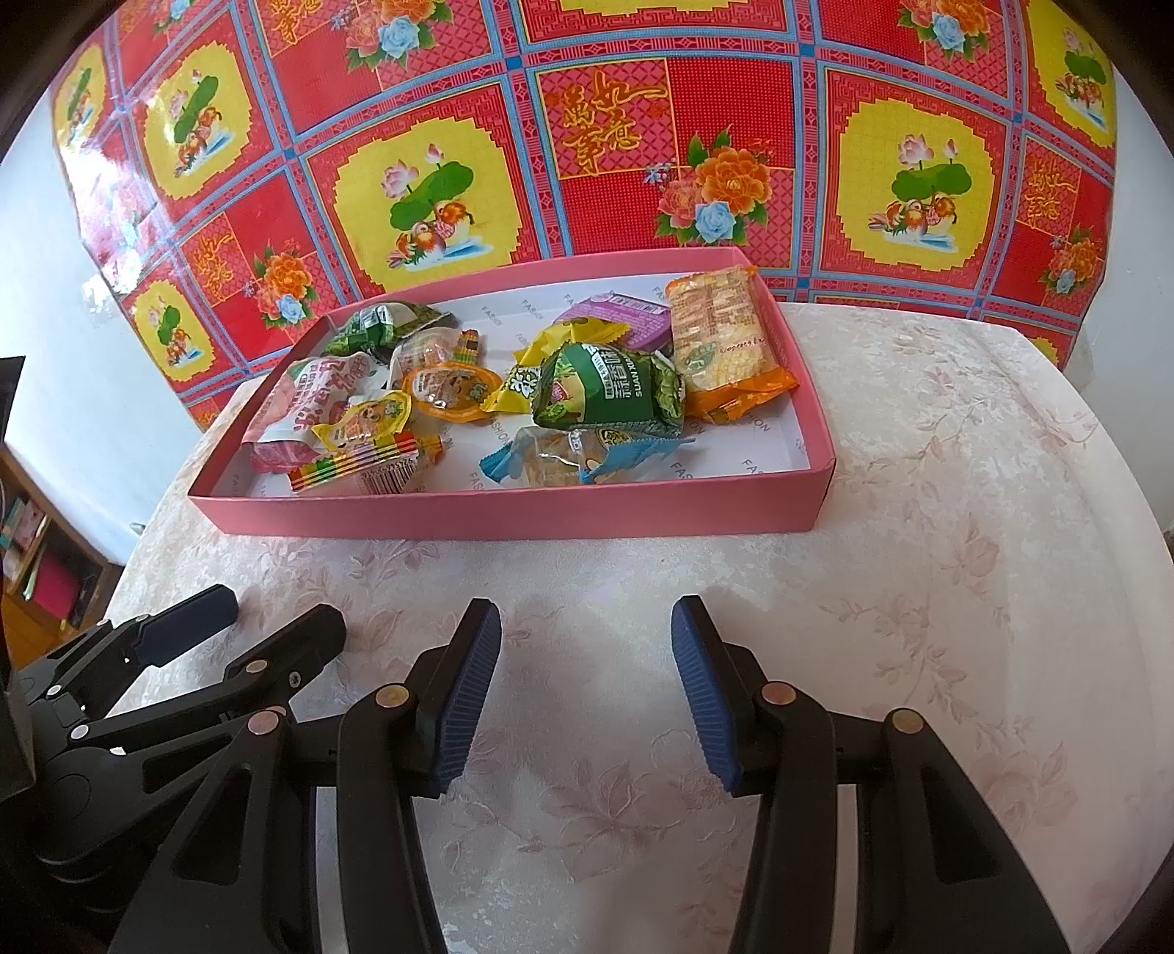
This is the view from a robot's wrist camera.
**Question:** Need the closer of the pink packet at column 650, row 323 and the rainbow-striped packet at column 385, row 461 to the camera.
**Answer:** The rainbow-striped packet sits closer.

**Question:** How much does the green packet at column 588, row 385 measure along its longest side, in cm?
**Answer:** About 5.1 centimeters.

**Question:** How far off is the shallow pink box at column 780, row 501 from the rainbow-striped packet at column 385, row 461, in cm?
**Answer:** About 12.9 centimeters, straight-line.

